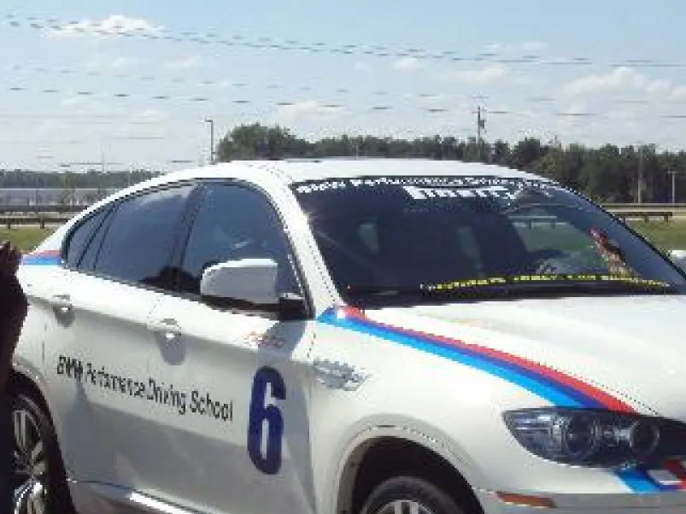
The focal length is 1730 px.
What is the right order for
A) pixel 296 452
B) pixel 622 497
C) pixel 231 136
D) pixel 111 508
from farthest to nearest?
1. pixel 231 136
2. pixel 111 508
3. pixel 296 452
4. pixel 622 497

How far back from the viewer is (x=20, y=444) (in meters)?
7.82

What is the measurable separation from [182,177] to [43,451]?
1410 mm

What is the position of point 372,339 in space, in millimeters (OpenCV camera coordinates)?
(98, 271, 5669)

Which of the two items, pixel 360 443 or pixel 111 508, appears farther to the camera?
pixel 111 508

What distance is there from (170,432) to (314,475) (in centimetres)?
105

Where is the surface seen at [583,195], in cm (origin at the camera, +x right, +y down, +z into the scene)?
(102, -26, 729)

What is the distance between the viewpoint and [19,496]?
25.7ft

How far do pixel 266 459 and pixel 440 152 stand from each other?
2878mm

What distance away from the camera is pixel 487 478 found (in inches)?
198

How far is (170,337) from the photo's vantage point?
6.67 metres

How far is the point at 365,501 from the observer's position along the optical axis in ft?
18.6

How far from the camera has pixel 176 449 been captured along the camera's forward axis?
664 cm

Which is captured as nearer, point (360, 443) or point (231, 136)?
point (360, 443)

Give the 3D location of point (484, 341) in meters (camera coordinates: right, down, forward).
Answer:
(0.45, 0.27, 5.43)

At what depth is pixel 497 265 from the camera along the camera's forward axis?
20.5 feet

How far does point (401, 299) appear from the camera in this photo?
5.98 meters

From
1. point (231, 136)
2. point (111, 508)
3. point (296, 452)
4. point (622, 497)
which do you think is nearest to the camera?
point (622, 497)

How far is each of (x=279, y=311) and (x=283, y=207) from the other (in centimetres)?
51

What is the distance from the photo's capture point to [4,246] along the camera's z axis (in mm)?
7473

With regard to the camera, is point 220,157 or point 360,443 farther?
point 220,157

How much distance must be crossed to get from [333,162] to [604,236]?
43.9 inches

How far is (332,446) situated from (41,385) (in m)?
2.30
